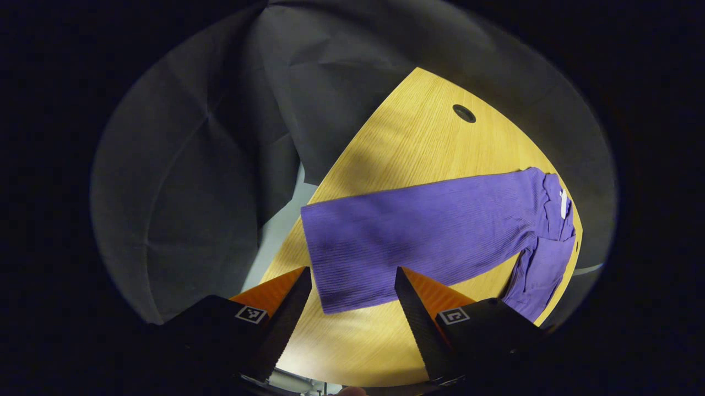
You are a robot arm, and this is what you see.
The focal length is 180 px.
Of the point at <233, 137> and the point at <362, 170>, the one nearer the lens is the point at <362, 170>.
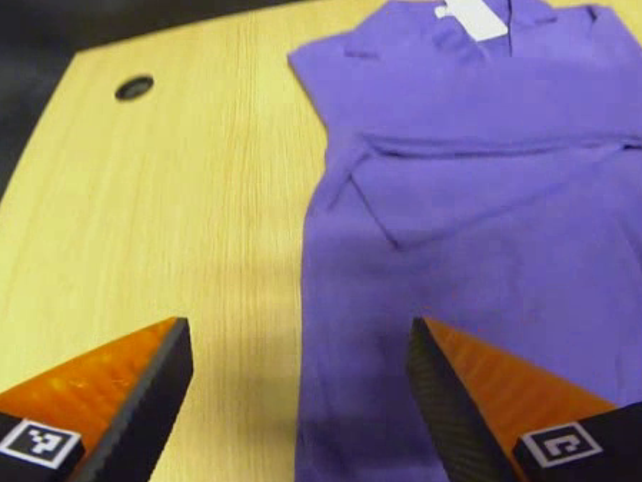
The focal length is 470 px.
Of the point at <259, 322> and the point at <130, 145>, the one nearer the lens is the point at <259, 322>.
